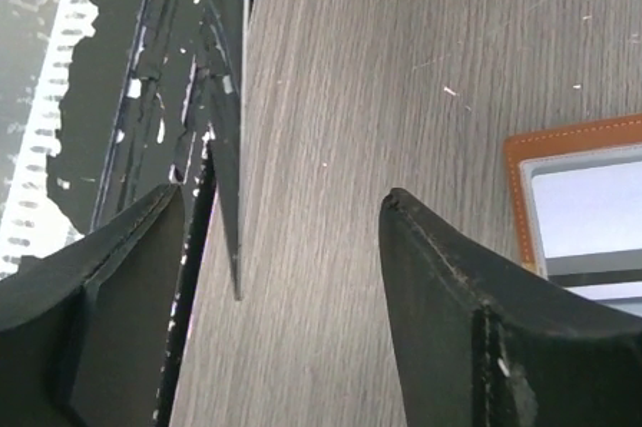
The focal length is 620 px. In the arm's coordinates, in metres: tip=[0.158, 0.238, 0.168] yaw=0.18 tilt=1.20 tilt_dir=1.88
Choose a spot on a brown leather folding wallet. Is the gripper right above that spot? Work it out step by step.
Brown leather folding wallet: pixel (635, 131)
Going straight down, the gripper lands at: (380, 260)
Error right in the image ≈ 0.114 m
Error up in the image ≈ 0.048 m
Image right, in the arm's axes = (cos(yaw), sin(yaw)) = (cos(0.18), sin(0.18)) = (0.984, 0.179)
Image up, in the arm's axes = (-sin(yaw), cos(yaw)) = (-0.179, 0.984)
Move = error right * image right + error up * image up = 0.114 * (0.984, 0.179) + 0.048 * (-0.179, 0.984) = (0.104, 0.068) m
Goal = tip + move = (0.158, 0.238) + (0.104, 0.068) = (0.262, 0.306) m
Length of the move = sqrt(0.104^2 + 0.068^2) = 0.124 m
Lined up (within 0.02 m)? 0.124 >= 0.02, so no
